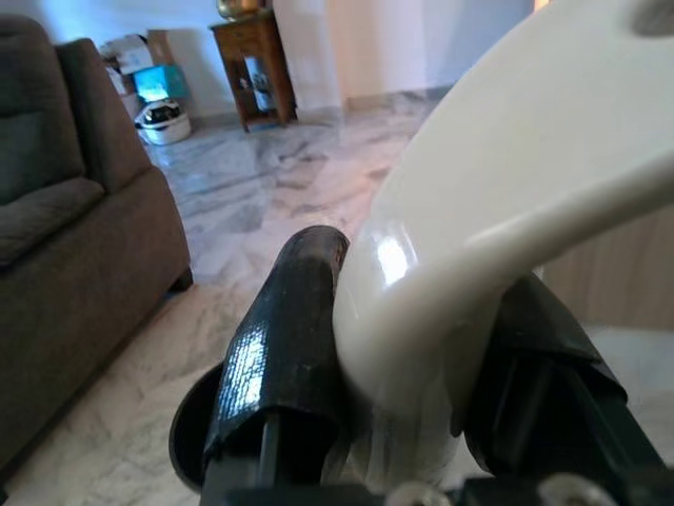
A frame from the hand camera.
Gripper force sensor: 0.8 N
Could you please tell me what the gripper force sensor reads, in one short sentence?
The gripper force sensor reads 0.8 N.
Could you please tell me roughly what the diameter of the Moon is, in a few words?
About 3,474 kilometres
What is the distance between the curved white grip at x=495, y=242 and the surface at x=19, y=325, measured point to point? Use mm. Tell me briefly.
I'd say 1104 millimetres.
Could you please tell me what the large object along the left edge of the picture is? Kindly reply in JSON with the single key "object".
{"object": "sofa"}
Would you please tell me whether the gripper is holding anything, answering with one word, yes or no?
Yes
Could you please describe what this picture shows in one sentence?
A black-fingered gripper holds a glossy, curved cream-coloured object in a room with a marble-look floor, a brown upholstered seat on the left, and a small wooden table in the background.
